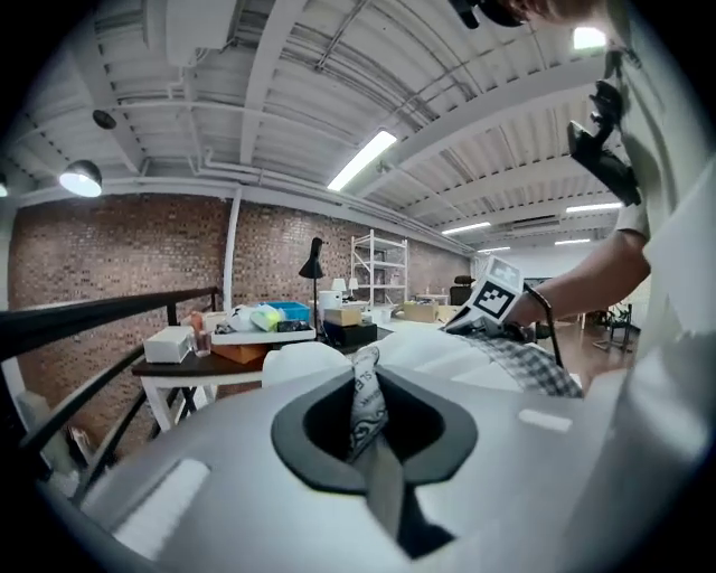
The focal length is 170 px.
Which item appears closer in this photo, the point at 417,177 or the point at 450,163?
the point at 450,163

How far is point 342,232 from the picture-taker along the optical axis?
3317 mm

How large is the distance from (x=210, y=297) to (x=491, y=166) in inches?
193.49

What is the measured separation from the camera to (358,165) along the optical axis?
5.543 ft

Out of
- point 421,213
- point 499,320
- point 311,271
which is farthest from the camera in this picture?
point 421,213

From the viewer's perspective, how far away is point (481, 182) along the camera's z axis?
247.3 cm

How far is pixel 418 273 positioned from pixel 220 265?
452.0cm

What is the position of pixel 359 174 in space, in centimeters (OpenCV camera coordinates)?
(-6.0, -184.3, 259.0)

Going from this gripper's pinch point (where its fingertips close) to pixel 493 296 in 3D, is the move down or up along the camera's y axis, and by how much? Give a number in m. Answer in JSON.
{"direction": "up", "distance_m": 0.032}

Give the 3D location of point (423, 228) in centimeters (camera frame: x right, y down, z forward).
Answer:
(162.8, -145.0, 432.6)

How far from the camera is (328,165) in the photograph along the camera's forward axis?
241.3 centimetres

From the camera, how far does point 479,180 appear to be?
2.492 m

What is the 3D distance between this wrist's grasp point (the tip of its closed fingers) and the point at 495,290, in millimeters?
224

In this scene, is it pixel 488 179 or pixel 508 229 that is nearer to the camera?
pixel 488 179

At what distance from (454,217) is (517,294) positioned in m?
5.127

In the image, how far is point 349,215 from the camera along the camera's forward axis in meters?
3.372

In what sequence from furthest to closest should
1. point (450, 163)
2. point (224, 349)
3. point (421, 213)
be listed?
point (421, 213), point (450, 163), point (224, 349)

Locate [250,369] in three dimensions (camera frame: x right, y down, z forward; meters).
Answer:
(-0.392, 0.304, 0.485)

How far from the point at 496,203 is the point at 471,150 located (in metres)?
2.067

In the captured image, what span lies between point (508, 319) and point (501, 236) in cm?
602.7

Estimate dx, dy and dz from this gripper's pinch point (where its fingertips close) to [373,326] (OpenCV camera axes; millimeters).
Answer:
(43, 172, 741)

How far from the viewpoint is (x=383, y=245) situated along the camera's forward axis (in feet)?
10.968

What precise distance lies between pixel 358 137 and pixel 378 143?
0.797 m

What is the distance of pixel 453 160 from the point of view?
2.171 m

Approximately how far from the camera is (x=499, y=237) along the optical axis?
14.622 ft

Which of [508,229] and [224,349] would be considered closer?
[224,349]

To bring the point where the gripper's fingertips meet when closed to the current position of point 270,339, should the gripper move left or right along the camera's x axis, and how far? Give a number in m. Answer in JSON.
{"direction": "left", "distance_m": 0.338}
